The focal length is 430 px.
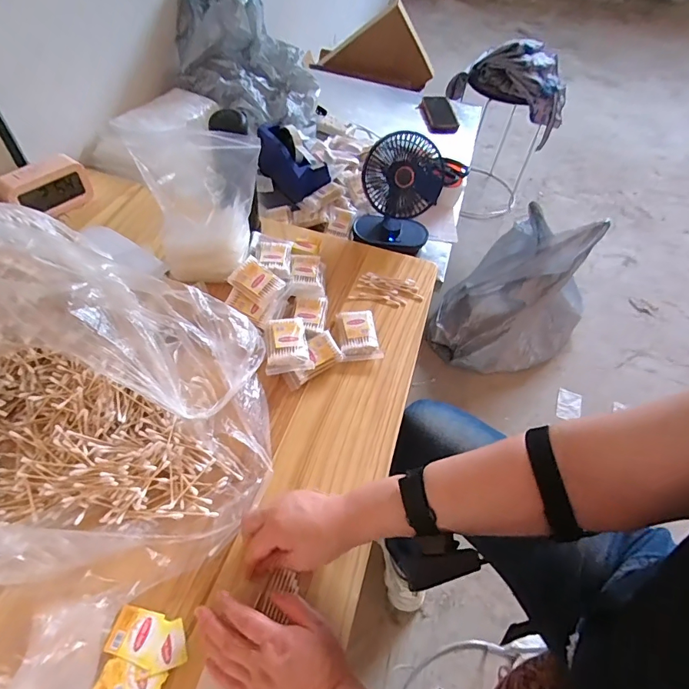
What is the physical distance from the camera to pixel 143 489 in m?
0.489

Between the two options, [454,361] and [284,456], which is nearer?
[284,456]

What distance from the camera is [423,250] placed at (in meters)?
0.941

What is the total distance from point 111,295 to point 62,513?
255 millimetres

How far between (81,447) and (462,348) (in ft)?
3.335

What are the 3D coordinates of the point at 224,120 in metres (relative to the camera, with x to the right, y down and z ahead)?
(-0.178, -0.331, 0.642)

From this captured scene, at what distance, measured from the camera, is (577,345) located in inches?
53.46

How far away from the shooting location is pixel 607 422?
337 millimetres

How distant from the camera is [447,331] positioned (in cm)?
127.4

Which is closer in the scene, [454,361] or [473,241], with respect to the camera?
[454,361]

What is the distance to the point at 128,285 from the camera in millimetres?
542

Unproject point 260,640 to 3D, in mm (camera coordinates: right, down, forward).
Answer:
(-78, 274, 403)

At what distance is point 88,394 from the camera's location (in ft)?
1.755

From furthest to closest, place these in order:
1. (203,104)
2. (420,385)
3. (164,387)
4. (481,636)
(420,385) → (203,104) → (481,636) → (164,387)

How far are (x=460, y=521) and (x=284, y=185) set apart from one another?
0.792 metres

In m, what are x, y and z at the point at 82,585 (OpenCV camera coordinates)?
(-0.267, 0.246, 0.444)

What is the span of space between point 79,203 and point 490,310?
0.995 m

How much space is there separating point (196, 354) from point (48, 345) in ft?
0.563

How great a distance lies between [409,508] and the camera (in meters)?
0.422

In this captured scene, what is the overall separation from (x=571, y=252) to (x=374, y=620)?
994mm

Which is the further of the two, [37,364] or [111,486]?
[37,364]

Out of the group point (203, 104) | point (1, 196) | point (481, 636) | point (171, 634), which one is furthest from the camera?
point (203, 104)

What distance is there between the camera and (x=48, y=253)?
53.1 cm
